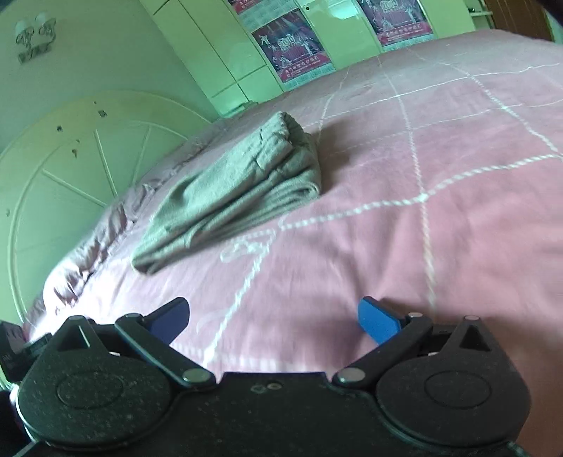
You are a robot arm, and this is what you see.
> What's the z-distance of the spot at [273, 291] from the camera? Give it in mm.
Around 225 millimetres
> Between the spot at [477, 272] and the spot at [233, 231], which is at greater depth?
The spot at [233, 231]
> Is it the spot at [173, 153] or the spot at [253, 103] that's farther from the camera?
The spot at [253, 103]
> I'd like the distance from the camera to the spot at [140, 76]. Give it in mm.
Around 1316 millimetres
